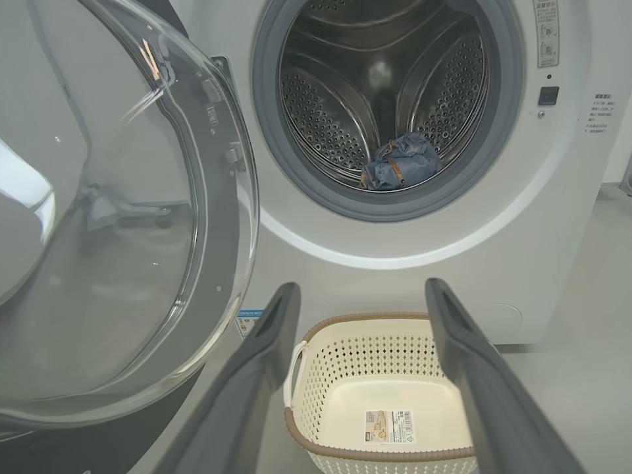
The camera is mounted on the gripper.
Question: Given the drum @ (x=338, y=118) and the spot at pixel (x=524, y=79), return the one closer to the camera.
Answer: the spot at pixel (x=524, y=79)

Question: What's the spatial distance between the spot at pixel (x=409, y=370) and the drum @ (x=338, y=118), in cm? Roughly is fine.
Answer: 57 cm

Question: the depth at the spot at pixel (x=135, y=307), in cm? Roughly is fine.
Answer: 28 cm

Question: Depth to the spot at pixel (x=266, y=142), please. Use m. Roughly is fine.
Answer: 0.45 m

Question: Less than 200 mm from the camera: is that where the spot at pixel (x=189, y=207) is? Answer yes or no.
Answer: no

